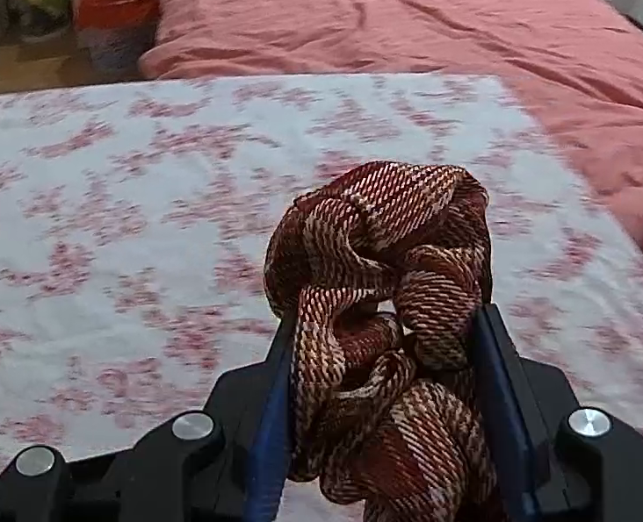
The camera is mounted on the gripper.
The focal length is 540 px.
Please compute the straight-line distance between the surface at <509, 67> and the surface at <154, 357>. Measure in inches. 42.6 in
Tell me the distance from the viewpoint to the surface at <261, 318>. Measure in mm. 282 mm
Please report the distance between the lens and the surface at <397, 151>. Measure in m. 0.390 m
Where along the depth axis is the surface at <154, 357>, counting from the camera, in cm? 25.8 cm
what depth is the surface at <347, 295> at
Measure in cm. 11.0 cm
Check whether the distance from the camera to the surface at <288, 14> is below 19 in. no
